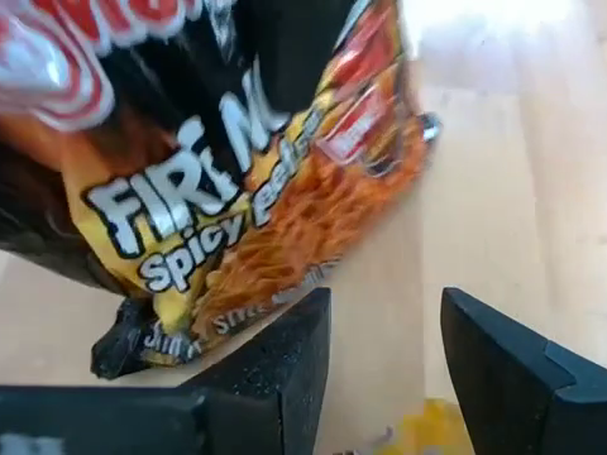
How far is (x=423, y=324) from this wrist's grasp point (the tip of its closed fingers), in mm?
36

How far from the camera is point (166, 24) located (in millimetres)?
72

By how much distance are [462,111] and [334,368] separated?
4.76 inches

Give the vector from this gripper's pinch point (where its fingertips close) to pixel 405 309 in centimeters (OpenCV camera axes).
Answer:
(1.3, 0.8, 3.0)

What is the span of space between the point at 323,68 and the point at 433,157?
0.079 meters

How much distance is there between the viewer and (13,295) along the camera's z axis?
0.142m

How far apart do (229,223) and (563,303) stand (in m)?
0.119

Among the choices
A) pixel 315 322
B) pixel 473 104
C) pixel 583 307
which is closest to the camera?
pixel 315 322

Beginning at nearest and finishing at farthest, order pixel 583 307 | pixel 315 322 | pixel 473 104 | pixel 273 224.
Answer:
1. pixel 315 322
2. pixel 273 224
3. pixel 583 307
4. pixel 473 104

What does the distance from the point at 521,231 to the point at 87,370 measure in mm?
156

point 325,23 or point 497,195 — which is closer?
point 325,23

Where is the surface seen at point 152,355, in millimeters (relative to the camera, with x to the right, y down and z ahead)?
(-42, 36, 119)

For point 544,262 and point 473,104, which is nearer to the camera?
point 544,262

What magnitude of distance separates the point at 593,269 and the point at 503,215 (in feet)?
0.126

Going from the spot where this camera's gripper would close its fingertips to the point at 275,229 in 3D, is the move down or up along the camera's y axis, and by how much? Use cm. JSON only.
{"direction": "up", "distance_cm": 2.0}

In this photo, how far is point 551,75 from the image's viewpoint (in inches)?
7.19

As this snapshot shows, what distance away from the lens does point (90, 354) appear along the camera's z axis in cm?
13.4

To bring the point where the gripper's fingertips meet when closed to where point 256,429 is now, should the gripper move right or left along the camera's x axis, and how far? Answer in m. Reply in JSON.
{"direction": "left", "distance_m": 0.027}

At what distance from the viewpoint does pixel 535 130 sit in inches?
6.66

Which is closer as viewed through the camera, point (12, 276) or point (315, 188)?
point (315, 188)

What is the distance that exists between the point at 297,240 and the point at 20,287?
0.308 feet

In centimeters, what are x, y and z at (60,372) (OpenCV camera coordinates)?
(-7.4, 4.4, 13.2)

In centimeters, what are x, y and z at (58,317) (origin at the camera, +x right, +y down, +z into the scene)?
(-7.8, 2.9, 13.9)

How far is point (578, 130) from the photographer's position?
169 mm

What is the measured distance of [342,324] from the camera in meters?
0.136

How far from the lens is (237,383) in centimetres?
6.0

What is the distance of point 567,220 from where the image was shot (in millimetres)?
151
